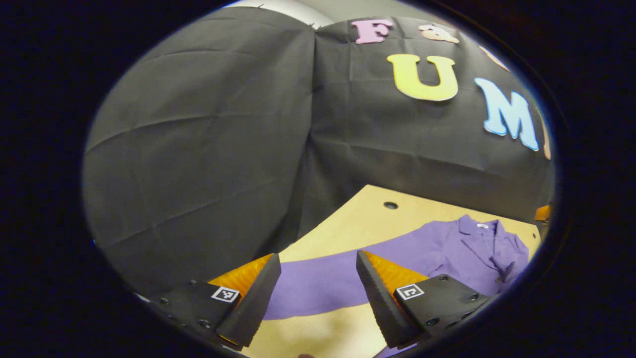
Q1. How far from the camera would you say the surface at (252,229) is in centimeters?
A1. 77.7

Q2. The surface at (252,229) and the surface at (312,172): distance in centimeters?
A2. 55.9

Q3. So how far away from us is the surface at (426,153) in this picture in centimeters?
A3. 59.6

Q4. Distance to the surface at (312,172) exceeds distance to the surface at (386,86) by how much in centimeters?
A4. 44.6

Q5. Work out how far the surface at (304,72) is from the camera's viewpoint. Give it in centimeters.
A5. 81.7

Q6. How far back from the lens is the surface at (242,194) in centimeters?
A6. 69.9

Q7. Give me the range from the camera to the surface at (251,104). Give it in centimeters.
A7. 62.3

